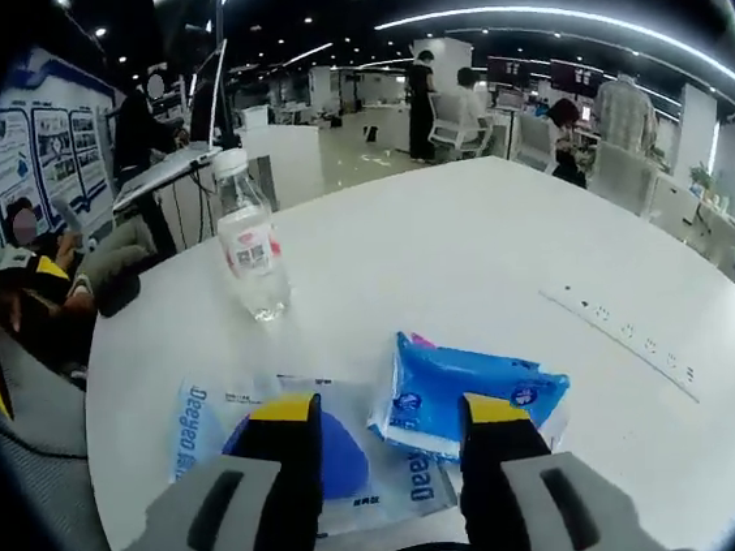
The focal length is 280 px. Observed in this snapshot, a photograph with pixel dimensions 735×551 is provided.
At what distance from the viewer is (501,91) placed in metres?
2.518

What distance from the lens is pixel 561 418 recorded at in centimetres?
16.5

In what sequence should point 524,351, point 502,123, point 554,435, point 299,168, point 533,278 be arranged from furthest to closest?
point 502,123
point 299,168
point 533,278
point 524,351
point 554,435

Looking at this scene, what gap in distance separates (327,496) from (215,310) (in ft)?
0.835

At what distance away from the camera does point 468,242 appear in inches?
15.30

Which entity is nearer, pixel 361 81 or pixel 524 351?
pixel 524 351

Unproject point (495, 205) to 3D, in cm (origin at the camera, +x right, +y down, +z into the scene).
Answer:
(25.7, -14.4, 50.0)

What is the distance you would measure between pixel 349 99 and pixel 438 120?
3188 mm

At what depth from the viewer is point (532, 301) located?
28.1 centimetres

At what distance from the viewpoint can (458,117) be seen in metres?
2.223

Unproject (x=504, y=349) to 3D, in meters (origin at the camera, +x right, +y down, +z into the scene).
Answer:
(0.131, 0.072, 0.234)

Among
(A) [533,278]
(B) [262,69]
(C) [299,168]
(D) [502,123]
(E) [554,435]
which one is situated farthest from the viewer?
(B) [262,69]

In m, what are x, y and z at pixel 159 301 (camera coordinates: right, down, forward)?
(-0.312, 0.037, 0.324)

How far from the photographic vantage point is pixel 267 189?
1781mm

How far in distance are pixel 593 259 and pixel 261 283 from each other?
0.479 m

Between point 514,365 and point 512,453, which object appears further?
point 514,365

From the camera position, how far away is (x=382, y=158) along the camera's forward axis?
3.713 metres

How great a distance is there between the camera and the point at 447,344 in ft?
0.811

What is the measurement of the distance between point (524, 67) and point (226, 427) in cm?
363.4

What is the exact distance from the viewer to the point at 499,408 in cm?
8.5

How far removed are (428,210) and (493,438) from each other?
455 millimetres

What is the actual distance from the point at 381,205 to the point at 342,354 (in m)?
0.339

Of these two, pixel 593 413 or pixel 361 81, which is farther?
pixel 361 81
